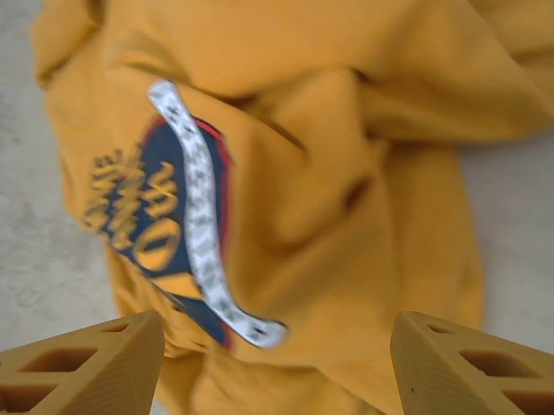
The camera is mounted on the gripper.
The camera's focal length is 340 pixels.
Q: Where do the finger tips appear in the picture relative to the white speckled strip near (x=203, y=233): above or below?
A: In the picture, the finger tips are below the white speckled strip near (x=203, y=233).
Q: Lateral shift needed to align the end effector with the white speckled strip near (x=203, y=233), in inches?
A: Laterally, the white speckled strip near (x=203, y=233) lies away from the gripper tips by 1.3 in to the left.
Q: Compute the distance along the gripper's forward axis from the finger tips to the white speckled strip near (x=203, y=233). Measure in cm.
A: The axial distance from the jaws to the white speckled strip near (x=203, y=233) is 5.8 cm.
